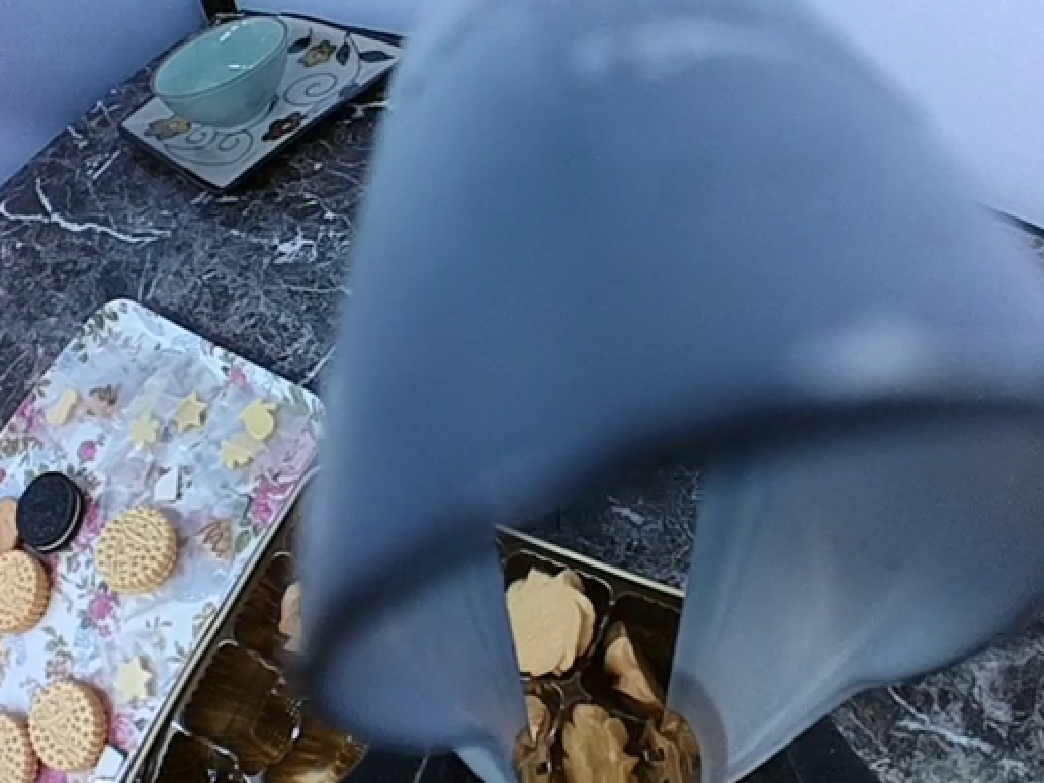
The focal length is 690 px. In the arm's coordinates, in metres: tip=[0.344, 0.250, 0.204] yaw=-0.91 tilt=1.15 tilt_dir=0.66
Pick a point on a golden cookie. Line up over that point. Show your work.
Golden cookie: pixel (136, 551)
Spot straight below the gripper: (604, 739)
Error right in the picture ≈ -0.230 m
Error up in the picture ≈ 0.065 m
Picture right, in the arm's axes = (cos(yaw), sin(yaw)) = (cos(-0.91), sin(-0.91)) = (0.614, -0.790)
Picture up, in the arm's axes = (-sin(yaw), cos(yaw)) = (0.790, 0.614)
Move = error right × picture right + error up × picture up = -0.230 × (0.614, -0.790) + 0.065 × (0.790, 0.614) = (-0.090, 0.222) m
New position = tip + move = (0.344, 0.250) + (-0.090, 0.222) = (0.254, 0.472) m
Distance to move = √((-0.090)² + 0.222²) = 0.240 m
Lined up to begin with (within 0.02 m)? 0.240 ≥ 0.02, so no
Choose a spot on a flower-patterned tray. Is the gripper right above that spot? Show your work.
Flower-patterned tray: pixel (132, 365)
Spot straight below the gripper: (604, 739)
Error right in the picture ≈ -0.291 m
Error up in the picture ≈ 0.183 m
Picture right, in the arm's axes = (cos(yaw), sin(yaw)) = (cos(-0.91), sin(-0.91)) = (0.614, -0.790)
Picture up, in the arm's axes = (-sin(yaw), cos(yaw)) = (0.790, 0.614)
Move = error right × picture right + error up × picture up = -0.291 × (0.614, -0.790) + 0.183 × (0.790, 0.614) = (-0.034, 0.342) m
New position = tip + move = (0.344, 0.250) + (-0.034, 0.342) = (0.310, 0.592) m
Distance to move = √((-0.034)² + 0.342²) = 0.344 m
Lined up (within 0.02 m)? 0.344 ≥ 0.02, so no
